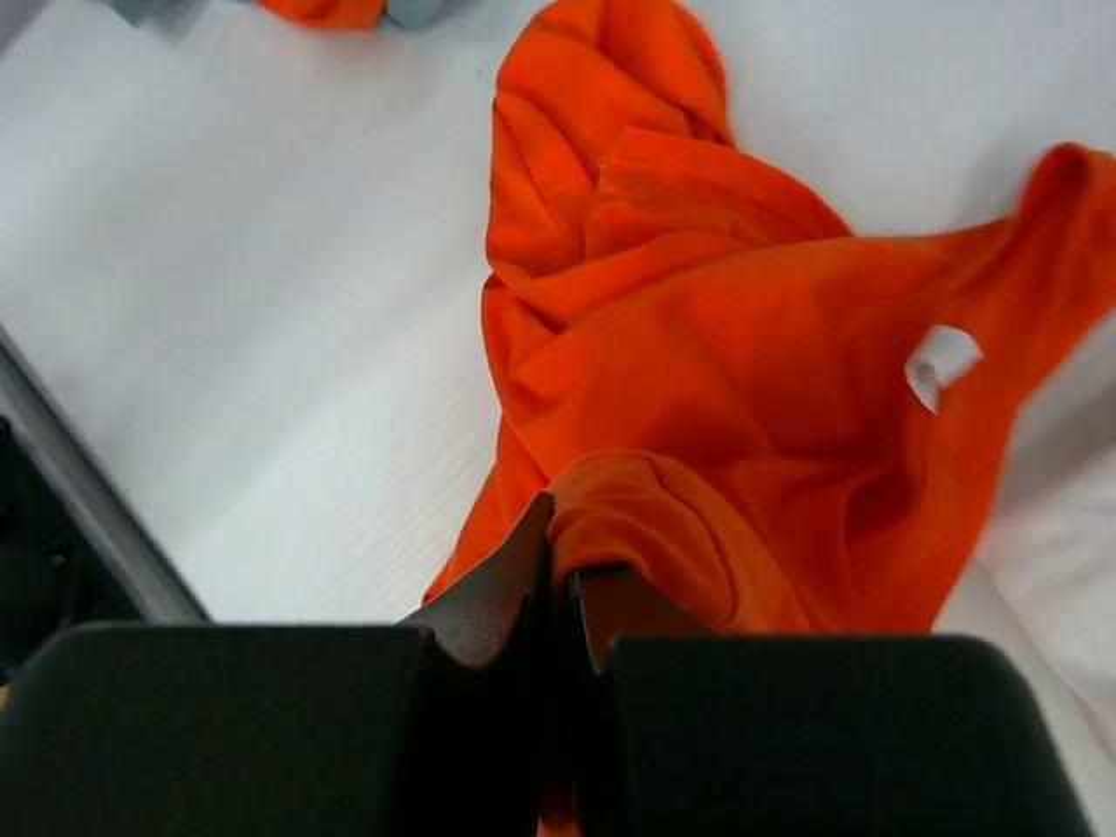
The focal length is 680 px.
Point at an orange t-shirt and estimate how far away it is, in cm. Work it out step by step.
Pixel: (700, 340)
Endpoints: (484, 288), (1057, 363)
Size in the image = sqrt((1057 - 484)^2 + (363 - 288)^2) = 578 px
Actual size: about 22.0 cm
Depth = focal length * actual size / size in the image = 680 * 22.0 / 578 = 25.9 cm
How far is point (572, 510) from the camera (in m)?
0.12
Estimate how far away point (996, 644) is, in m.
0.26
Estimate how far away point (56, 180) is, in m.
0.40
